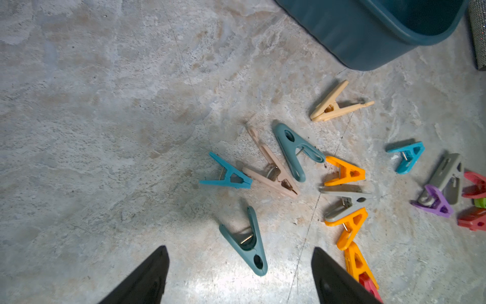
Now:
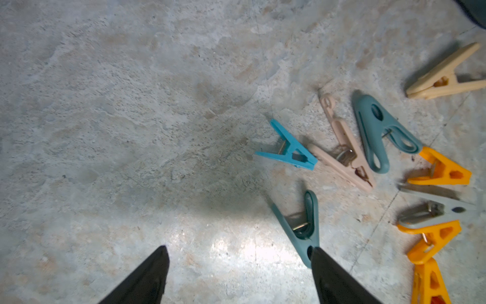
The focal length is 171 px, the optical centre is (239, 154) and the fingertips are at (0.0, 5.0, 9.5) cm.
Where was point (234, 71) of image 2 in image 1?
[173, 115]
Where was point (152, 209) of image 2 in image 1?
[102, 254]
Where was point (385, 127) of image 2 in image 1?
[297, 146]
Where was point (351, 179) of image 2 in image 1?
[280, 191]
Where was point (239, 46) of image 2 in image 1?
[176, 95]
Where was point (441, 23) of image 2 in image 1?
[324, 67]
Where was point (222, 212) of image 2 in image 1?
[175, 242]
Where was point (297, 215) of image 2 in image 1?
[245, 230]
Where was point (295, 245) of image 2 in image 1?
[243, 257]
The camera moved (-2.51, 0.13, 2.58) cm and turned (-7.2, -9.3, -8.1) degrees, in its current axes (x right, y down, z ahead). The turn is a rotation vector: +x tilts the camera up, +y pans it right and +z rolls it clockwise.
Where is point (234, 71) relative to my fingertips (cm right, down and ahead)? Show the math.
Same point in image 1: (173, 115)
Lens distortion: small
Without the rotation = (173, 115) rotated by (7.2, 9.3, 8.1) degrees = (209, 87)
Disparity in x = 209 - 234 = -25 px
Pixels from centre = 209 - 239 = -30 px
Depth = (focal length × move right - pixels from centre × move ahead) / disparity = (171 × (-2.51) - (-30) × 2.58) / (-25) = (-429.21 - (-77.4)) / (-25) = -351.81 / (-25) = 14.1 cm
Right of the camera ≈ -0.5 cm
Down from the camera ≈ -6.4 cm
Offset = (right, down, depth) - fingertips = (-0.5, -6.4, 14.1) - (0.0, 5.0, 9.5) = (-0.5, -11.4, 4.6) cm
Between the fingers? no
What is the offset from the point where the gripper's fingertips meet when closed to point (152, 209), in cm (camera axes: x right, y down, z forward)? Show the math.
Same point in image 1: (102, 254)
Lens distortion: small
Without the rotation = (102, 254) rotated by (7.2, 9.3, 8.1) degrees = (139, 203)
Disparity in x = 139 - 152 = -13 px
Pixels from centre = 139 - 239 = -100 px
Depth = (focal length × move right - pixels from centre × move ahead) / disparity = (171 × (-2.51) - (-100) × 2.58) / (-13) = (-429.21 - (-258)) / (-13) = -171.21 / (-13) = 13.2 cm
Right of the camera ≈ -6.8 cm
Down from the camera ≈ 4.0 cm
Offset = (right, down, depth) - fingertips = (-6.8, 4.0, 13.2) - (0.0, 5.0, 9.5) = (-6.8, -1.0, 3.7) cm
Between the fingers? no
